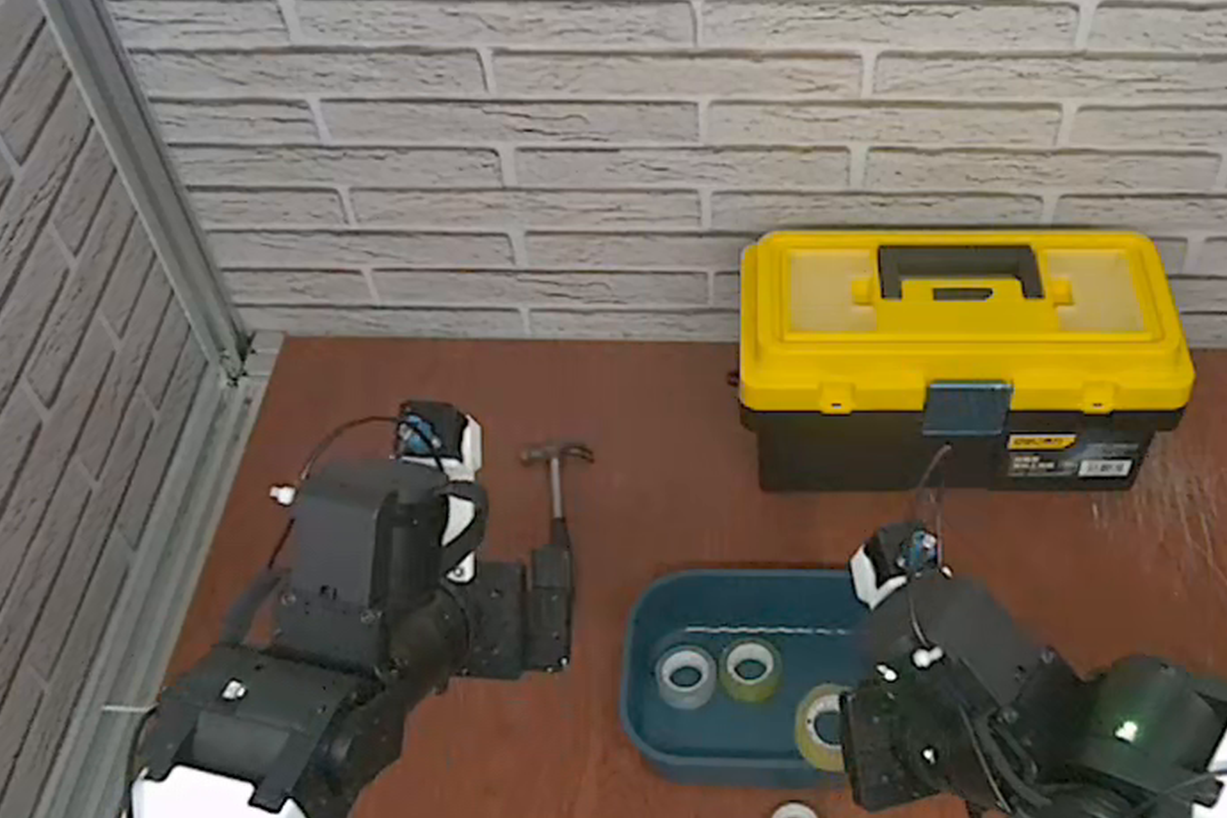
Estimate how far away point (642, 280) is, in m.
1.21
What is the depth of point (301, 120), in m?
1.08
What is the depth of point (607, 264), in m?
1.20
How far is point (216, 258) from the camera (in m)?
1.19
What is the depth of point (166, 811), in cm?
48.6
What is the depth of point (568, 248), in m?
1.18
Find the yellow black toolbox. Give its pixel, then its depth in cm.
(868, 358), 100.7 cm
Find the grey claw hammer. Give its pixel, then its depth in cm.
(557, 457), 113.8 cm
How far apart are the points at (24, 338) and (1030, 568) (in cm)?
79.6
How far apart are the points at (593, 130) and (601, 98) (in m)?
0.03
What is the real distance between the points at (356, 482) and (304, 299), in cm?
73.5
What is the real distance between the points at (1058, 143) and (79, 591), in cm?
88.7
